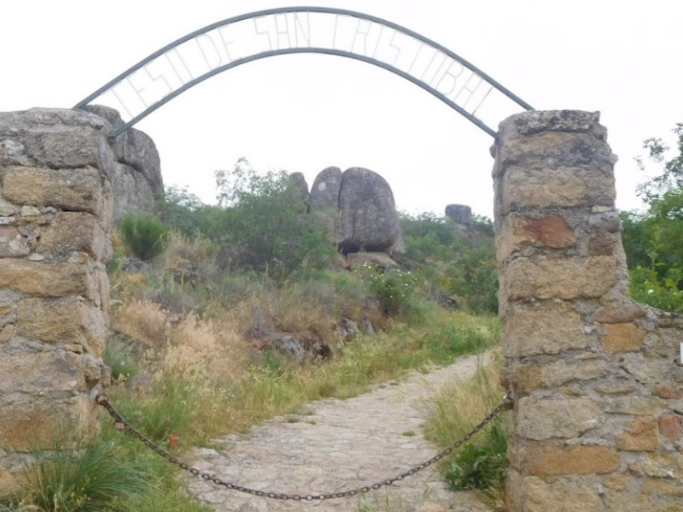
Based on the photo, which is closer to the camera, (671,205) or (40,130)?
(40,130)

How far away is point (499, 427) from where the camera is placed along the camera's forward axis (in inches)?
222

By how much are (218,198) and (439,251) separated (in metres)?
11.7

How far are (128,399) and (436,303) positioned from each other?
11796 millimetres

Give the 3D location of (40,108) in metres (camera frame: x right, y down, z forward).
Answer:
(-1.90, -0.93, 4.60)

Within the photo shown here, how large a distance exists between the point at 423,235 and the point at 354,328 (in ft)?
56.3

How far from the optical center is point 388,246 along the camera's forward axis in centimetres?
2242

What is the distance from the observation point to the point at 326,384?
10.2 metres

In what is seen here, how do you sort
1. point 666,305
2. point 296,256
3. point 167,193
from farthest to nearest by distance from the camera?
point 167,193, point 296,256, point 666,305

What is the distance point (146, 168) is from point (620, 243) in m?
14.7

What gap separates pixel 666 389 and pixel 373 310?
10.8m

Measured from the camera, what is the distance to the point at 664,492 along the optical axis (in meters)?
4.24

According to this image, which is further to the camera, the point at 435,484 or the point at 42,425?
the point at 435,484

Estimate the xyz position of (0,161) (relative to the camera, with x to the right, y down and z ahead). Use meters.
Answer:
(-2.09, -0.58, 4.46)

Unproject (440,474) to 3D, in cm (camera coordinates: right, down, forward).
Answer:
(77, 170, 570)

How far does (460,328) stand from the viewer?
48.1 ft

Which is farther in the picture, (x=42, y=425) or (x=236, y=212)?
(x=236, y=212)

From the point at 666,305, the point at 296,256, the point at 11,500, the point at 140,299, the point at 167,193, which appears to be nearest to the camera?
the point at 11,500

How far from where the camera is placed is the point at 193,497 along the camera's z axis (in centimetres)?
495

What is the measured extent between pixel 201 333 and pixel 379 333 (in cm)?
508

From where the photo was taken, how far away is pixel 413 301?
1591 centimetres

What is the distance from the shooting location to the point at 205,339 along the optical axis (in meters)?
9.54

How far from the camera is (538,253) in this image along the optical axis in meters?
4.52
